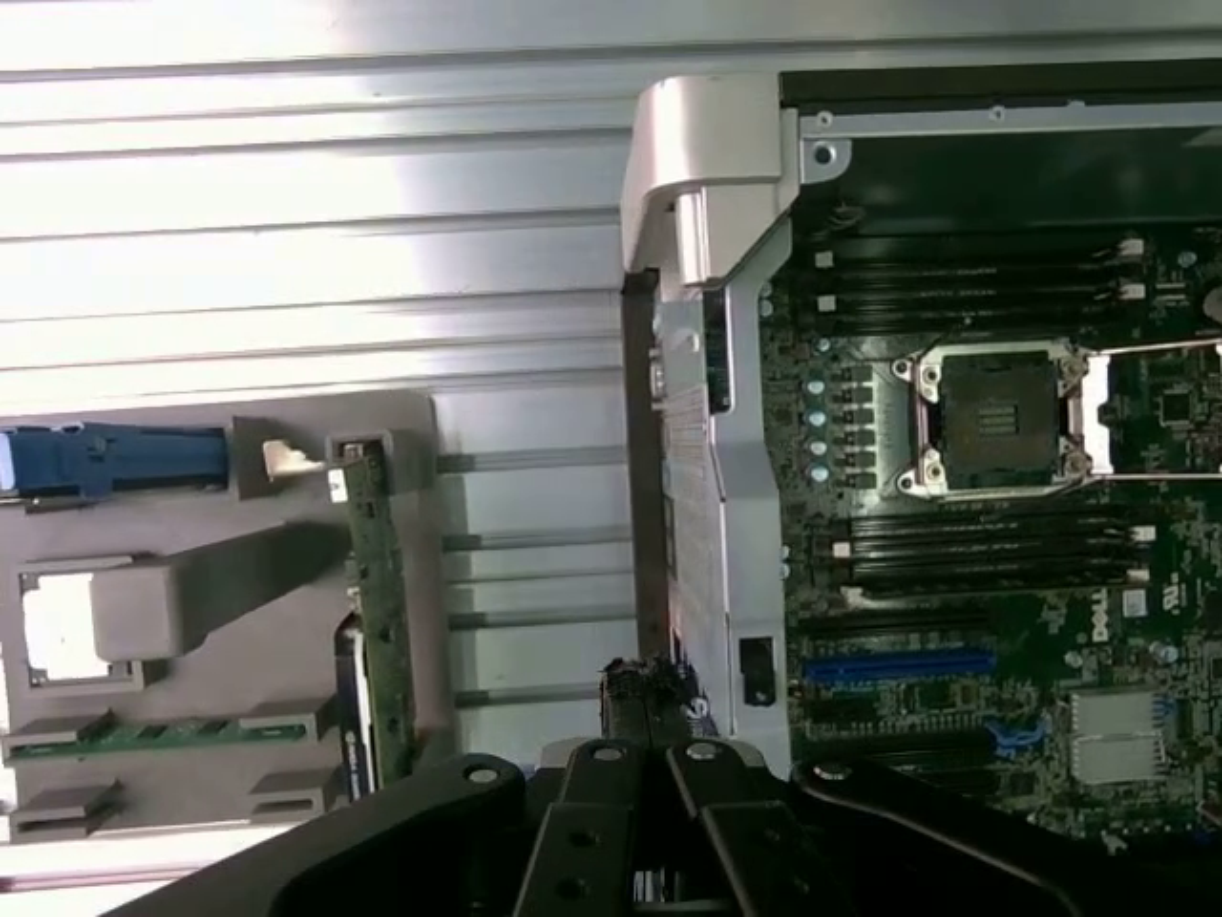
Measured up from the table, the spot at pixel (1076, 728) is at 2.2 centimetres.
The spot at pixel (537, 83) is 0.0 centimetres above the table.
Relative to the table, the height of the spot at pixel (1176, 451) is 1.6 centimetres.
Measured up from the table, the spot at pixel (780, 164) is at 16.7 centimetres.
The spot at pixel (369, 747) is 8.2 centimetres above the table.
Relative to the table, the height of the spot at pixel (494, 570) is 0.0 centimetres.
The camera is 37.8 centimetres above the table.
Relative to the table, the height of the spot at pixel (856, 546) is 2.0 centimetres.
